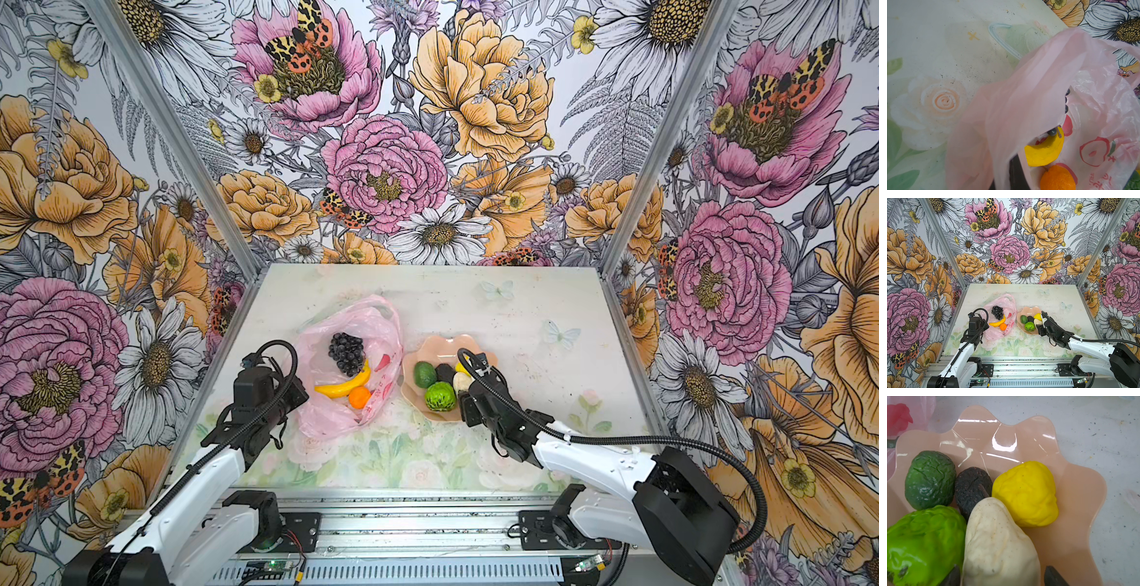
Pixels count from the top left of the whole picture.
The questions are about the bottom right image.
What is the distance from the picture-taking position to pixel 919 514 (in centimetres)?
11.8

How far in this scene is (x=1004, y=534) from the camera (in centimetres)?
9.5

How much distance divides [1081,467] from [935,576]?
0.17 m

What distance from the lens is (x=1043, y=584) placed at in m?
0.13

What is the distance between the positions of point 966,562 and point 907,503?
0.413 feet

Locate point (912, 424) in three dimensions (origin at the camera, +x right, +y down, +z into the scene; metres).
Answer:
(-0.141, -0.086, 0.182)

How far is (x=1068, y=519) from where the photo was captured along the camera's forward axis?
150 millimetres

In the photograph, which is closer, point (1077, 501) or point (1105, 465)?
point (1077, 501)

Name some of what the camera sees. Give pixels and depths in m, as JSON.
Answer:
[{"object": "avocado", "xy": [929, 485], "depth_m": 0.135}, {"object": "peach bowl", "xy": [1077, 493], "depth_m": 0.152}]

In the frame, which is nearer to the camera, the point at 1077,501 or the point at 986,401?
the point at 1077,501

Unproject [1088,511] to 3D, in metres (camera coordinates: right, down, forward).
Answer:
(0.073, 0.019, 0.140)

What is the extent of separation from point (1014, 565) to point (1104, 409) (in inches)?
13.12

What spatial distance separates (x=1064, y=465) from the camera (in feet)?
0.56

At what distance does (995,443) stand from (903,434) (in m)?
0.12

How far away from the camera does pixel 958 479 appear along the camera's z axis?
155mm

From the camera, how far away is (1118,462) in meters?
0.24

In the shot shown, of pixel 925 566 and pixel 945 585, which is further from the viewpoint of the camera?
pixel 925 566

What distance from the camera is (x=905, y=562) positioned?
3.61 inches
